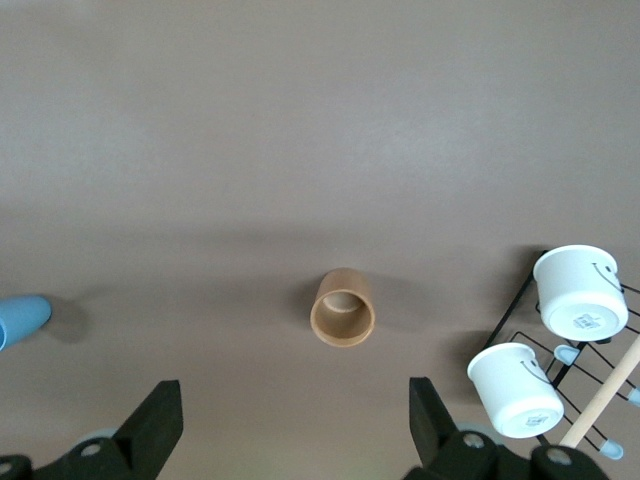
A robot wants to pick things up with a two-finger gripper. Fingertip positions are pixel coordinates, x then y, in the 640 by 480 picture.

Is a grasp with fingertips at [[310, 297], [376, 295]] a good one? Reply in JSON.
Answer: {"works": true}

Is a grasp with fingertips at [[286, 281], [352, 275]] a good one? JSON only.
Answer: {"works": false, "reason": "slips"}

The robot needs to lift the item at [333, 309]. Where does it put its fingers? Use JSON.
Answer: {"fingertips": [[316, 288], [373, 293]]}

